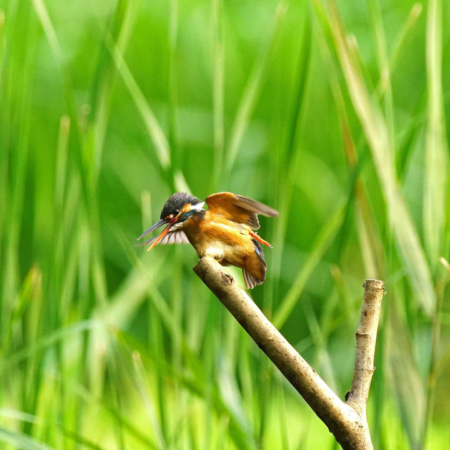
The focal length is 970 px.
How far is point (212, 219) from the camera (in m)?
0.868
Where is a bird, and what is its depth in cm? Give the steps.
Location: (217, 230)
Edge pixels: (161, 212), (271, 247)
Size in the image = sqrt((271 - 161)^2 + (247 - 212)^2) = 115 px
True size ≈ 10.3 cm
Depth = focal length * true size / size in the image = 970 * 10.3 / 115 = 86.9 cm
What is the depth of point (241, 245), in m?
0.885
